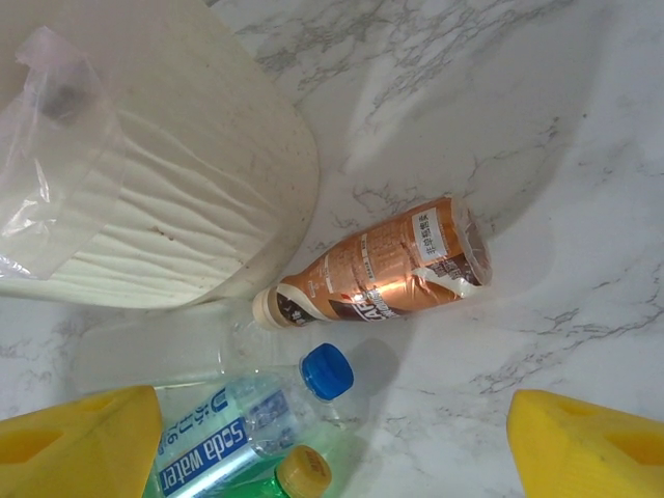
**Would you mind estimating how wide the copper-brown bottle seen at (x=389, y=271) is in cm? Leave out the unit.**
5

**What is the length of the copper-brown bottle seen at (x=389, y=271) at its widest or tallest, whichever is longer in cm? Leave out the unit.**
17

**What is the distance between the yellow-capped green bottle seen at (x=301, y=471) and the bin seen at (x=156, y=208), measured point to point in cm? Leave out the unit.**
17

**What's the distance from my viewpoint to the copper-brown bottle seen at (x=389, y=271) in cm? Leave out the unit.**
23

